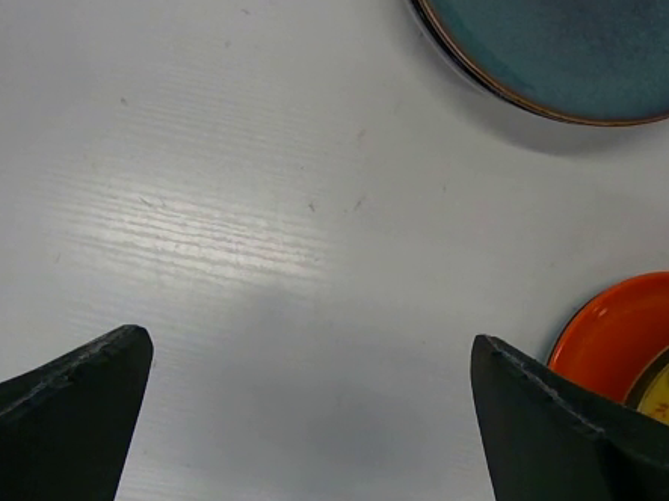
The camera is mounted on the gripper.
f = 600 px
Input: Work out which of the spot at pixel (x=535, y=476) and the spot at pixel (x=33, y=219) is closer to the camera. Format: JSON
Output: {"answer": "spot at pixel (x=535, y=476)"}
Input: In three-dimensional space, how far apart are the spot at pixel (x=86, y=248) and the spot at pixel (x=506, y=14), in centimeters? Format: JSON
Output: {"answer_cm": 25.9}
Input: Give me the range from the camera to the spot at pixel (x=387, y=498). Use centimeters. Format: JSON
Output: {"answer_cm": 32.7}
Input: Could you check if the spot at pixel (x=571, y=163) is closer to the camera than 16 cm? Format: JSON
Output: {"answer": false}
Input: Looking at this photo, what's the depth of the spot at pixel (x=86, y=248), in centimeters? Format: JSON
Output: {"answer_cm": 31.7}
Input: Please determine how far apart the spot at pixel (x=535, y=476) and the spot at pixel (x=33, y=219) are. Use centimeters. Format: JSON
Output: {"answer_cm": 29.5}
